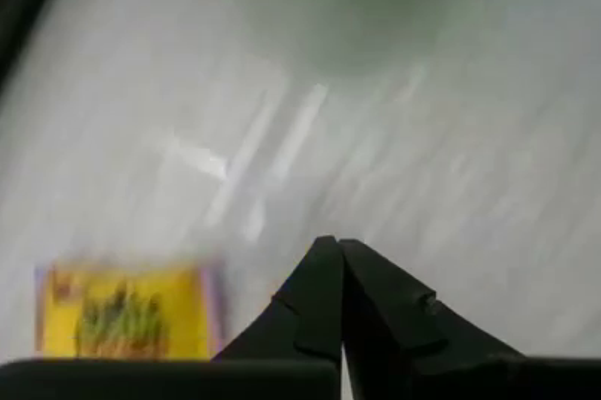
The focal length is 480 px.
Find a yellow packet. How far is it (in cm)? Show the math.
Position in the image: (116, 313)
Edges: (39, 309), (216, 312)
Size in pixels = √((216 - 39)² + (312 - 309)²) = 177 px
Physical size ≈ 7.7 cm
Distance = focal length × physical size / size in pixels = 480 × 7.7 / 177 = 20.9 cm
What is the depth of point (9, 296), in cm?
21.1
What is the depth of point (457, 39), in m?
0.21
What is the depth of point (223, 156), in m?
0.21
